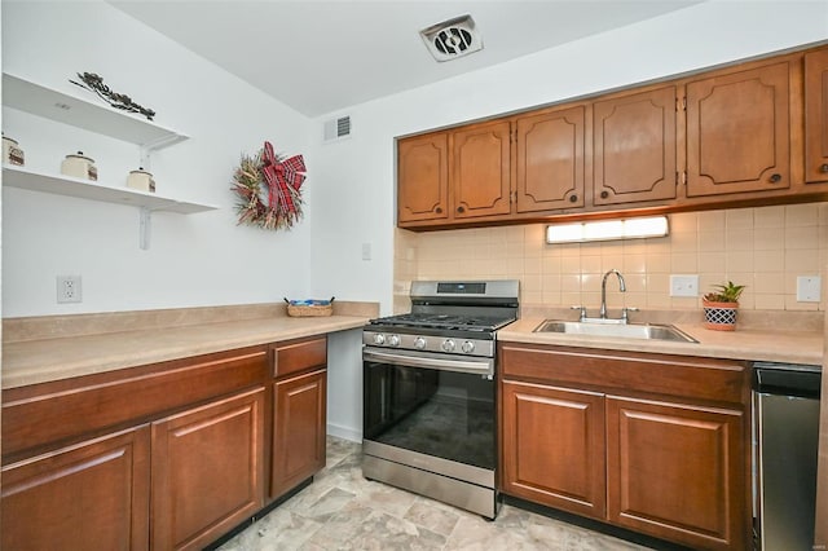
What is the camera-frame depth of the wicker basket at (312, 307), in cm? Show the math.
Edges: (285, 307), (332, 307)
Real size parallel to the image plane ≈ 32.0 cm
Apparent size = 332 - 285 = 47 px
Focal length ≈ 370 px
Depth = focal length · real size / apparent size = 370 · 32.0 / 47 = 251.9 cm
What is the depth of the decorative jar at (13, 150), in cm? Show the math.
Edges: (3, 136), (23, 165)
Real size parallel to the image plane ≈ 12.7 cm
Apparent size = √((23 - 3)² + (165 - 136)²) = 35 px
Depth = focal length · real size / apparent size = 370 · 12.7 / 35 = 134.3 cm
